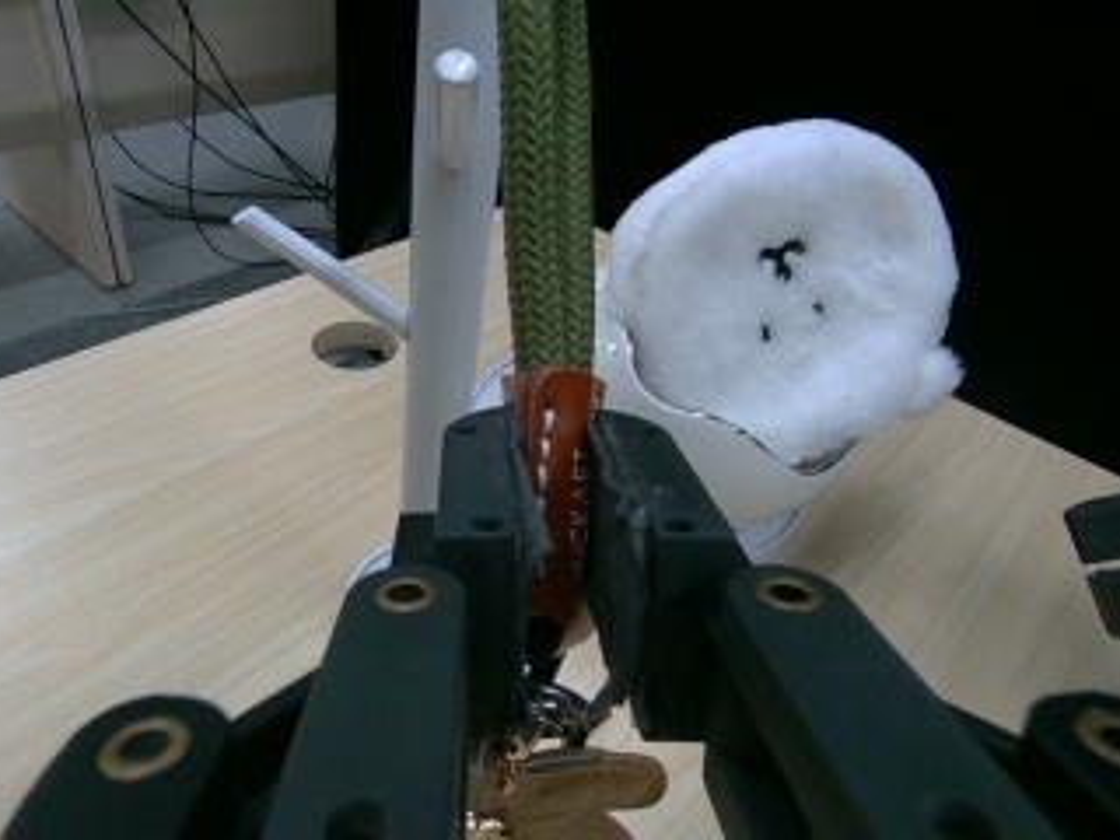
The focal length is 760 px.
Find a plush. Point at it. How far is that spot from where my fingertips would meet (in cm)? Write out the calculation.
Where the fingertips would meet: at (558, 463), depth ≈ 11.2 cm
Plush: at (782, 281), depth ≈ 28.7 cm
Ahead = object depth - fingertip depth = 28.7 - 11.2 = 17.5 cm
Right of the fingertips ≈ 10.2 cm
Down from the fingertips ≈ -5.9 cm
Straight-line distance = √(ahead² + right² + down²) = √(17.5² + 10.2² + (-5.9)²) = 21.1 cm
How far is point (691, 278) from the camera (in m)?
0.270
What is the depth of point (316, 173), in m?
1.872
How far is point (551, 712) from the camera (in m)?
0.091
